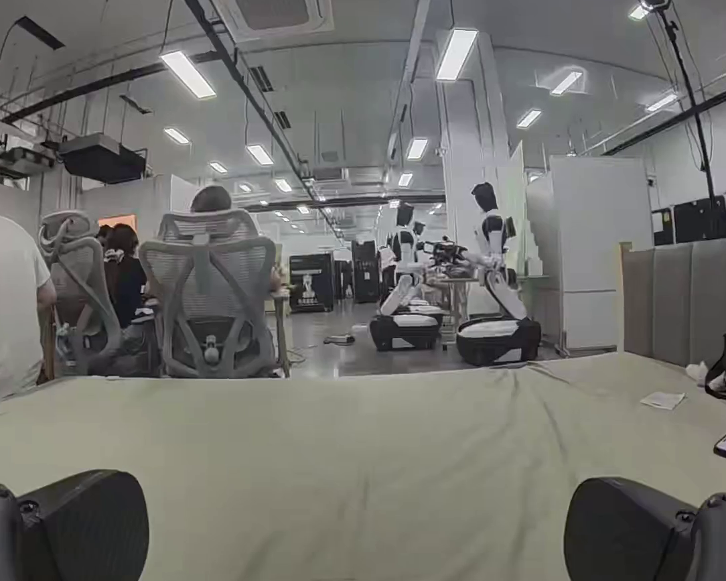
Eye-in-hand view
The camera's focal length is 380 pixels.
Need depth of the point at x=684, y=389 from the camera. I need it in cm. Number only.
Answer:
66.1
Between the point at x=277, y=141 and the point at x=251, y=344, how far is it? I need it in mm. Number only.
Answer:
6304
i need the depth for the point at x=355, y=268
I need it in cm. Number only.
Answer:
696.5
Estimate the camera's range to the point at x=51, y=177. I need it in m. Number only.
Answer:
5.454
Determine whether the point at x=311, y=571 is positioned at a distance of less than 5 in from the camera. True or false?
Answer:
False.
